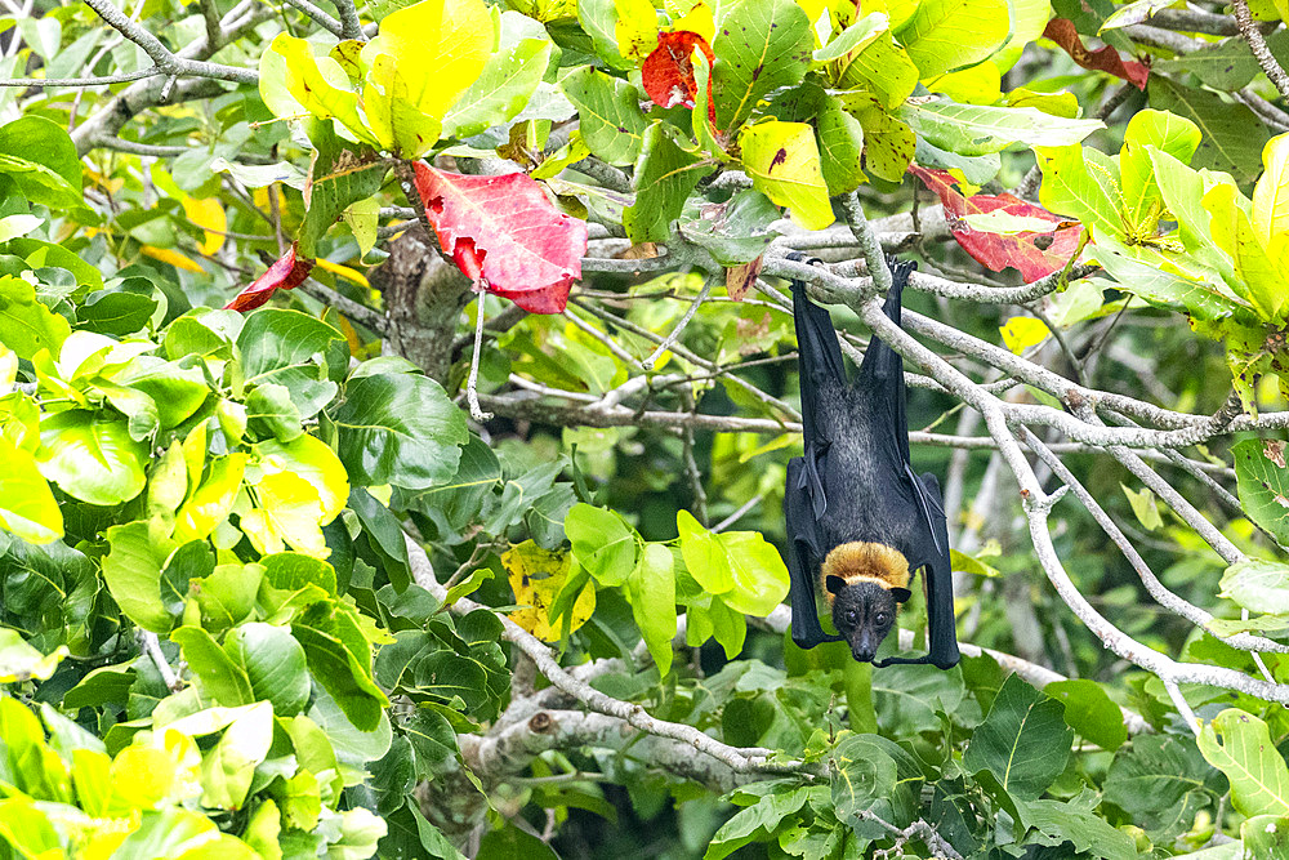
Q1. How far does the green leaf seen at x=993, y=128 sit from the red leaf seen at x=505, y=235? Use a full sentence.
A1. From the red leaf seen at x=505, y=235 to the green leaf seen at x=993, y=128 it is 36.6 centimeters.

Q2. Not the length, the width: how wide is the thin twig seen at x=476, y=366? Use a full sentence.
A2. Measured across, the thin twig seen at x=476, y=366 comes to 0.5 centimeters.

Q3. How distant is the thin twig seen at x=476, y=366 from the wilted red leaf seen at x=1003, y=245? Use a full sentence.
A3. The 3D distance between the wilted red leaf seen at x=1003, y=245 and the thin twig seen at x=476, y=366 comes to 55.3 centimeters.

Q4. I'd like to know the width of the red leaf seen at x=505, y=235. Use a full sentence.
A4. For the red leaf seen at x=505, y=235, the width is 8.4 centimeters.

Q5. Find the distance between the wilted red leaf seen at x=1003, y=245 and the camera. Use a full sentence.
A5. From the viewpoint of this photo, the wilted red leaf seen at x=1003, y=245 is 134.1 centimeters away.

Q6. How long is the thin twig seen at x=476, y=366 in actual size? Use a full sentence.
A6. End to end, the thin twig seen at x=476, y=366 spans about 9.1 centimeters.

